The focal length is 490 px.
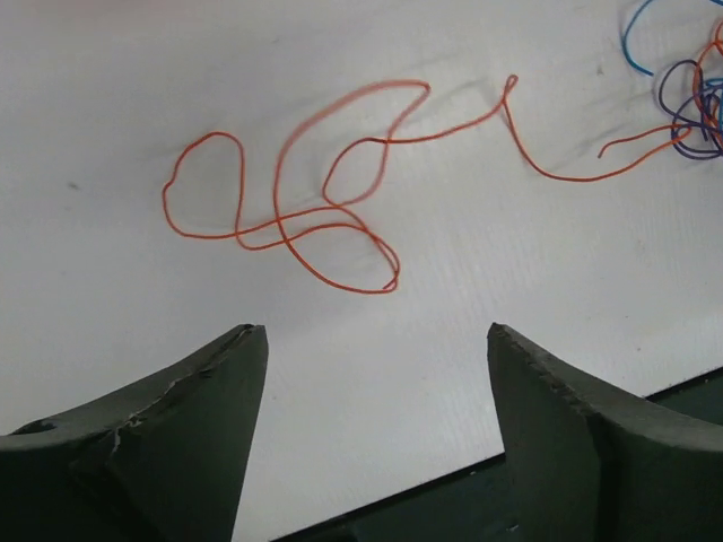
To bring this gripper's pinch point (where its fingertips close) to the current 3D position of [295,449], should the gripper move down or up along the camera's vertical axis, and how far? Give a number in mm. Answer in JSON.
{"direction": "down", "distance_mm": 101}

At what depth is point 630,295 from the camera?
0.320 meters

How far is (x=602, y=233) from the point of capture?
0.305 meters

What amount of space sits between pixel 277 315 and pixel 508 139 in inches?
6.82

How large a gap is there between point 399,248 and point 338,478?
6.63 inches

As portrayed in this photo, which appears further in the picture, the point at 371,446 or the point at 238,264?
the point at 371,446

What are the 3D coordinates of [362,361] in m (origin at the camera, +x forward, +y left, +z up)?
(0.316, -0.001, -0.059)

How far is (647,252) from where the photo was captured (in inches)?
12.28

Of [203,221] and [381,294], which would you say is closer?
[203,221]

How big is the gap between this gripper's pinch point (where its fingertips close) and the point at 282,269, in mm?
155

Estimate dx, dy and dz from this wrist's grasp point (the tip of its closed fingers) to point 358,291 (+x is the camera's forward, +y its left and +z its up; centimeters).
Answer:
(15.3, 0.6, 0.7)

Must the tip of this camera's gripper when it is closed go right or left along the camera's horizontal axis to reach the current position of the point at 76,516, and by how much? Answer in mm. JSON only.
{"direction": "left", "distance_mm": 40}

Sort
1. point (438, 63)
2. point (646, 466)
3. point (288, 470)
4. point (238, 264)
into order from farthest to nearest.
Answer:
point (288, 470), point (238, 264), point (438, 63), point (646, 466)

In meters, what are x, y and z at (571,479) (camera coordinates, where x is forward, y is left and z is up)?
(0.084, -0.037, -0.037)

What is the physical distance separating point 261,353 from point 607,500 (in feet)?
0.332

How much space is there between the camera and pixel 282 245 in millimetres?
290

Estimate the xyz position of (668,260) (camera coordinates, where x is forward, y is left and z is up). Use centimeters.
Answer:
(31.5, -20.3, 0.7)

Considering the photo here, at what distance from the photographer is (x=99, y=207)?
275mm

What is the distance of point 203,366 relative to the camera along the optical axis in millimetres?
107

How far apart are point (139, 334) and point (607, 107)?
30.9cm

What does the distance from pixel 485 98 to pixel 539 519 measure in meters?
0.232

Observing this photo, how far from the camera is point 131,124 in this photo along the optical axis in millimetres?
264

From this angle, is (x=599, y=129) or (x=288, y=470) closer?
(x=599, y=129)

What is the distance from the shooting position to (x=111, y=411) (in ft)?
0.272

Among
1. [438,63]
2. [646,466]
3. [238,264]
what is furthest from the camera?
[238,264]

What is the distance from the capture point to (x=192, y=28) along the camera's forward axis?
9.96 inches

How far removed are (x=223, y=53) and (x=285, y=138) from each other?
5.2 centimetres
